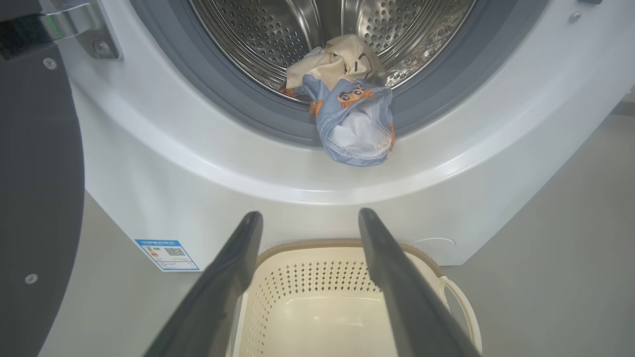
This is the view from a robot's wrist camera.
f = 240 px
A string stretched from point (x=362, y=94) to the drum @ (x=258, y=30) would measure 38.2 cm.
A string stretched from point (x=144, y=340) to point (x=143, y=260) would measure 14.6 cm.
A string stretched from point (x=492, y=328) to point (x=398, y=312) would measure 51.2 cm.
A string stretched from point (x=51, y=25) to point (x=484, y=285) would measure 68.6 cm.
The depth of the drum @ (x=258, y=30) is 53.1 cm.
